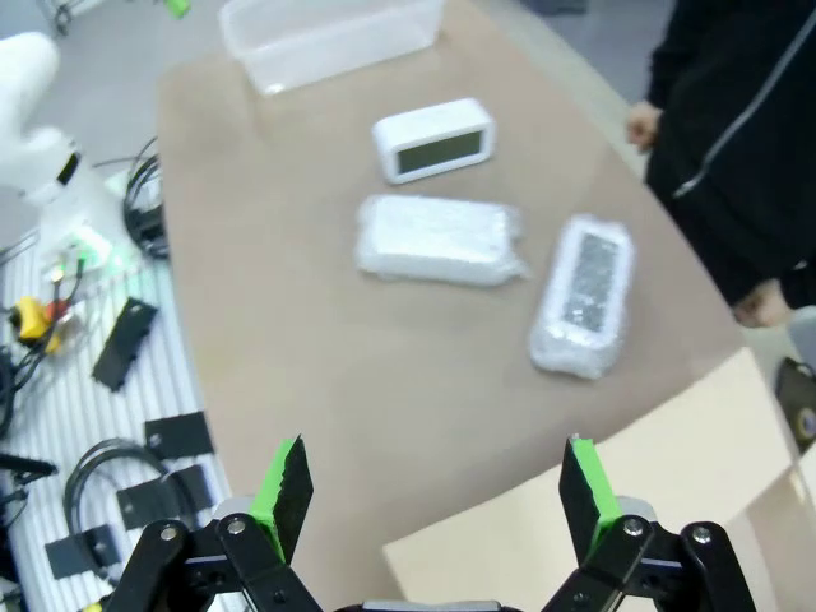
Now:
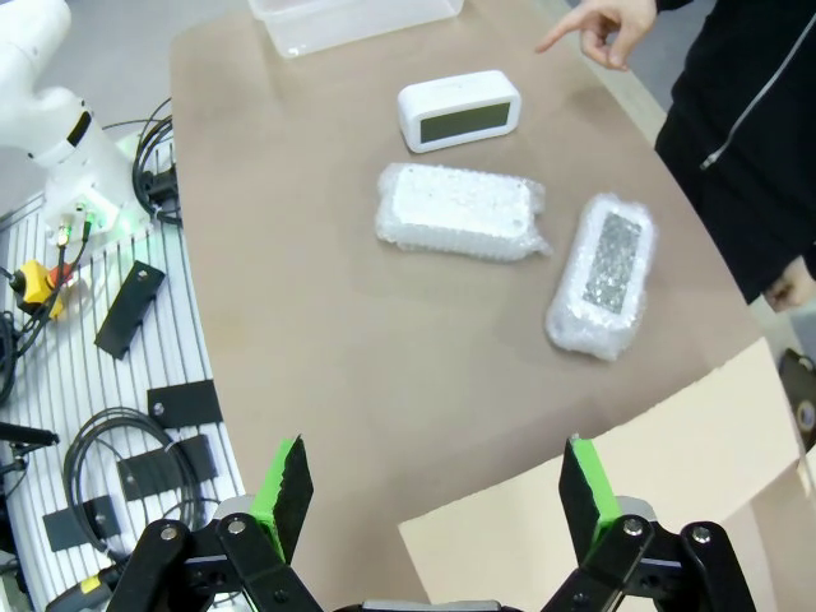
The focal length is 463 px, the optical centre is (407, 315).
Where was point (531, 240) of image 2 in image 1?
[509, 264]
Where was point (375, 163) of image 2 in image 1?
[356, 196]
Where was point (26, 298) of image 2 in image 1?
[22, 333]
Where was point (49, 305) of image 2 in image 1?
[45, 340]
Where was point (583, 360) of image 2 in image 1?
[566, 380]
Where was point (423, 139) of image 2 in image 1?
[401, 170]
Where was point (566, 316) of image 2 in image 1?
[546, 337]
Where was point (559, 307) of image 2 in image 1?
[538, 329]
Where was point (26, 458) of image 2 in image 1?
[26, 488]
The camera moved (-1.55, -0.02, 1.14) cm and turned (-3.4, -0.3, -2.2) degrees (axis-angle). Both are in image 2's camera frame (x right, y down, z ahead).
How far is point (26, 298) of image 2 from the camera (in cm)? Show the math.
Same point in image 1: (22, 333)
Lens distortion: too large to triangulate
Depth ≈ 55.0 cm
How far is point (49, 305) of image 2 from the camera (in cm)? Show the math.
Same point in image 1: (45, 340)
Lens distortion: too large to triangulate
Depth ≈ 57.8 cm
